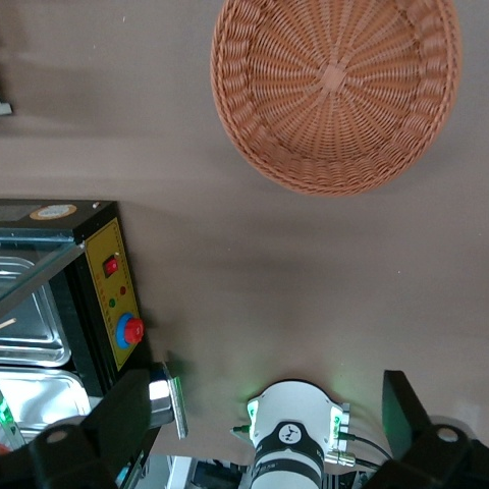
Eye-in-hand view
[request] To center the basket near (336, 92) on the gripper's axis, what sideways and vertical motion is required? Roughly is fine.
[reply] Move the gripper 6 centimeters to the right and 20 centimeters up.
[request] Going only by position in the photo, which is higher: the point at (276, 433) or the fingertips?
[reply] The fingertips are higher in the photo.
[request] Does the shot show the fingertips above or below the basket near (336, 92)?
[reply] The fingertips appear below the basket near (336, 92) in the shot.
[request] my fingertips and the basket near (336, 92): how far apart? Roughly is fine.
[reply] About 44 centimeters from the basket near (336, 92).
